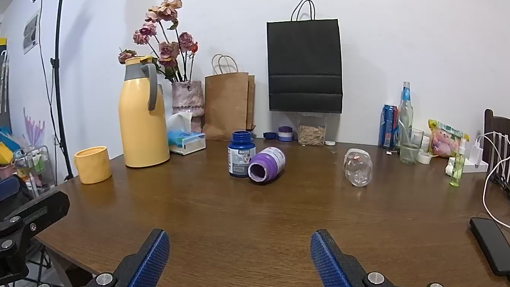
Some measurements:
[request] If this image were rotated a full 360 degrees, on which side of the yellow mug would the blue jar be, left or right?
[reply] Right
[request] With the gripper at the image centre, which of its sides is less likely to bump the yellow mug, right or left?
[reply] Right
